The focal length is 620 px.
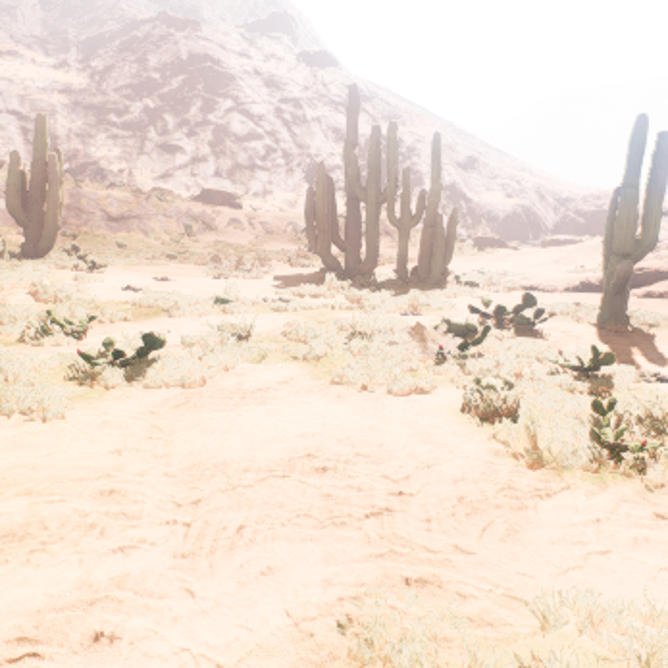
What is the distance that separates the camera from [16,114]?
151ft

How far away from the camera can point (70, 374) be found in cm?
659

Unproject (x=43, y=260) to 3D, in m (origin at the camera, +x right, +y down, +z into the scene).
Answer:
(-7.96, -2.03, 16.63)

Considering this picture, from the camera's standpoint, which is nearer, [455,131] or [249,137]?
[249,137]

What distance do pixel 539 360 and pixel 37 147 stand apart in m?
15.5

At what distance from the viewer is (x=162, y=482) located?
4065 millimetres

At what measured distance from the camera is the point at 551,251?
26267 millimetres

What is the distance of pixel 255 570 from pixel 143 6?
81.9 metres

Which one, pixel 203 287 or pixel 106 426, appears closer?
pixel 106 426

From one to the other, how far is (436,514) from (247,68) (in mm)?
60074

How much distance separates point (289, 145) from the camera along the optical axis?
49.4 meters

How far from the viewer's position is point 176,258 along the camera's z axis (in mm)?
21766

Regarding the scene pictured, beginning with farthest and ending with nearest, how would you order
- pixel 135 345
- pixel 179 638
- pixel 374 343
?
pixel 374 343
pixel 135 345
pixel 179 638

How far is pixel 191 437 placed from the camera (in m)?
4.89

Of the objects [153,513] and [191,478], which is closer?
[153,513]

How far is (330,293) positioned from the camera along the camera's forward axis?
42.8 feet

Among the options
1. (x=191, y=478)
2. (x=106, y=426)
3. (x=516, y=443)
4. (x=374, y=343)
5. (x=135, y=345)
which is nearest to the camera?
(x=191, y=478)

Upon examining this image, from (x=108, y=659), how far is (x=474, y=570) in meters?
1.74

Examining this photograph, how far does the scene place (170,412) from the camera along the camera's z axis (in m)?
5.46

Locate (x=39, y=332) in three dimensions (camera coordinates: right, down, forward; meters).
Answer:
(-4.01, -0.04, 8.32)

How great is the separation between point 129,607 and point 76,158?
4608 cm

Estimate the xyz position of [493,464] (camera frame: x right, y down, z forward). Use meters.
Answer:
(1.15, 0.93, 4.52)

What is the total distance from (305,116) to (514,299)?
4313cm
